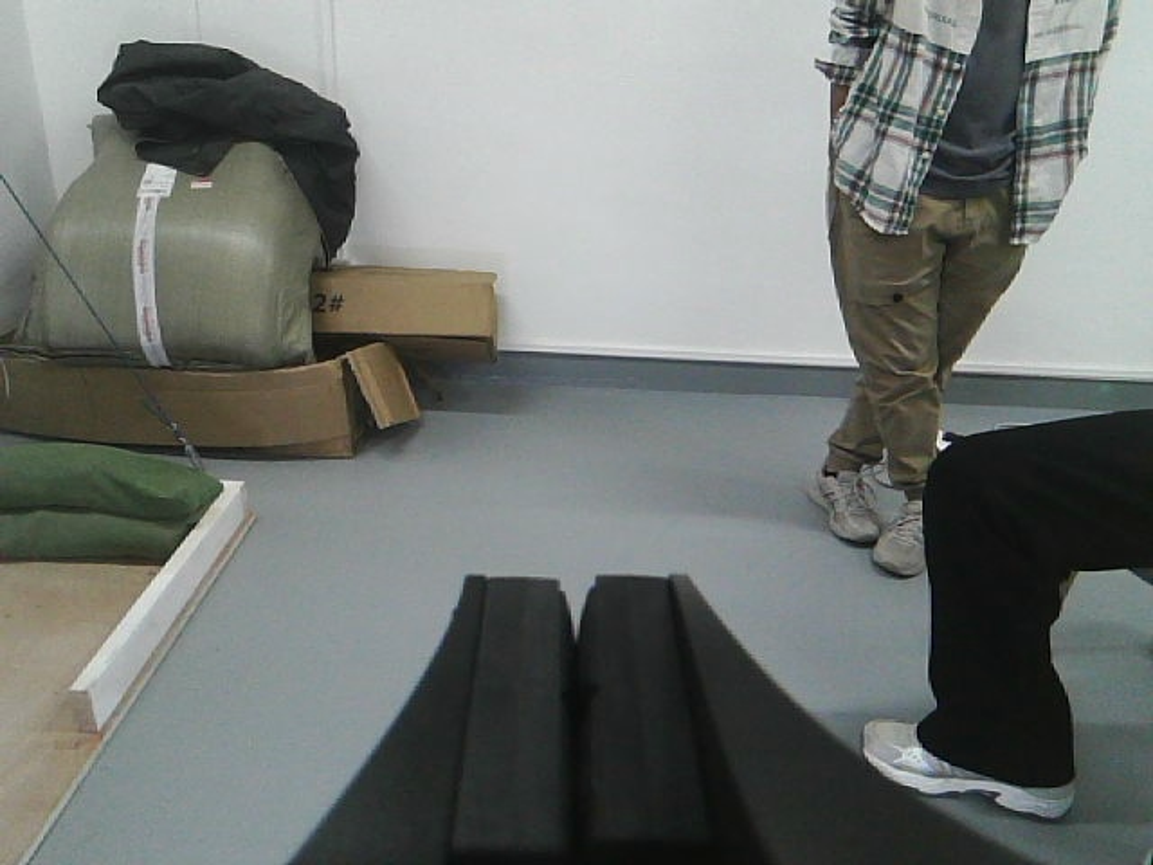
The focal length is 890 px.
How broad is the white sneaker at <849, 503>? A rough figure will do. roughly 113 mm
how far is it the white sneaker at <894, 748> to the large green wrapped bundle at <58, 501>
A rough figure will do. roughly 1541 mm
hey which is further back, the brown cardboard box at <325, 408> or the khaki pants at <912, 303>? the brown cardboard box
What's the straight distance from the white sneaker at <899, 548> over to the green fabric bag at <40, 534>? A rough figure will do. roughly 1705 mm
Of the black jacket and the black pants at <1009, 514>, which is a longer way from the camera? the black jacket
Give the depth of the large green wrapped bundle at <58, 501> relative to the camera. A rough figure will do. roughly 1713 mm
